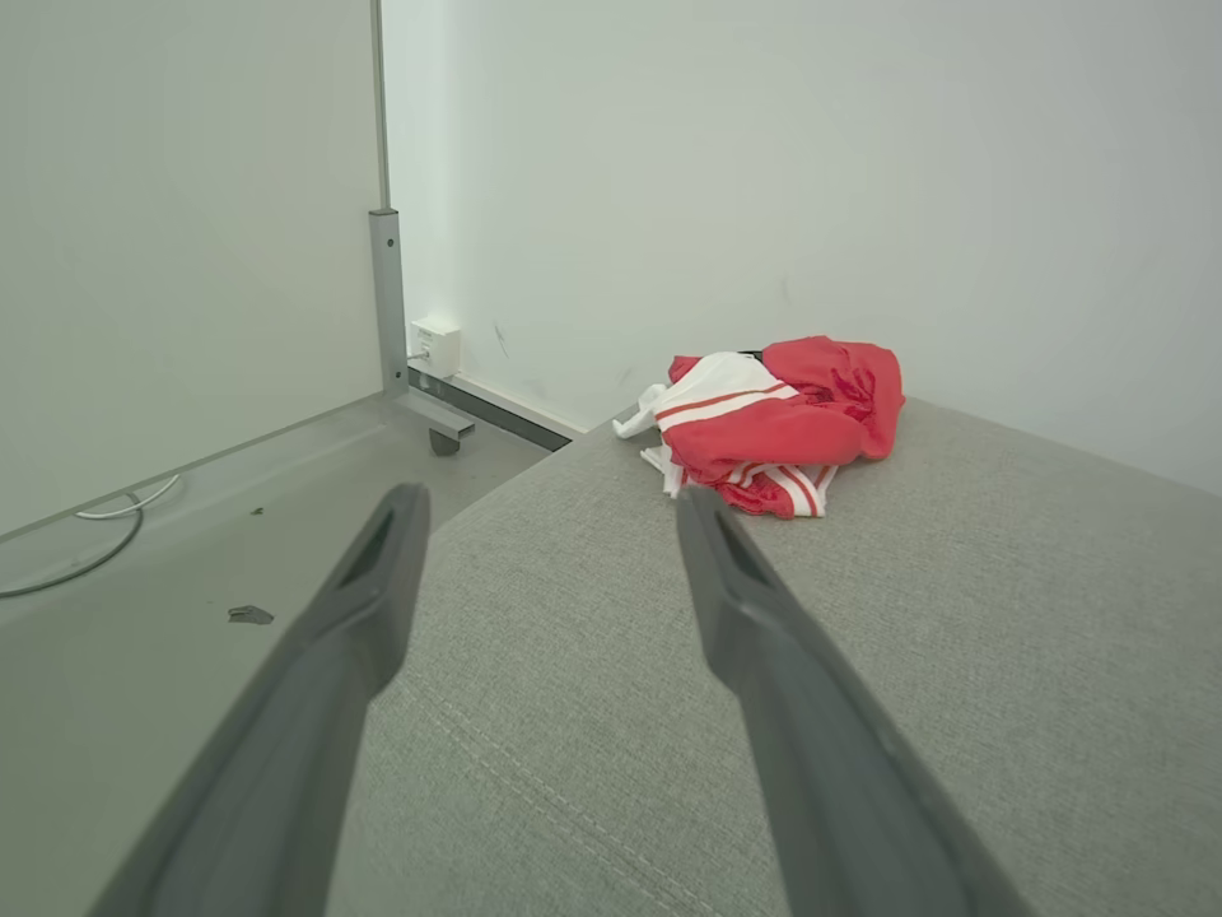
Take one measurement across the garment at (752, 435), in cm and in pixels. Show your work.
Physical size ~ 17.1 cm
Edges: (644, 451), (896, 414)
Size in pixels = sqrt((896 - 644)**2 + (451 - 414)**2) = 255 px
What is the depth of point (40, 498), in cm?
64.1
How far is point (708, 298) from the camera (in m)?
0.765
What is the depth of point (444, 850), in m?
0.206
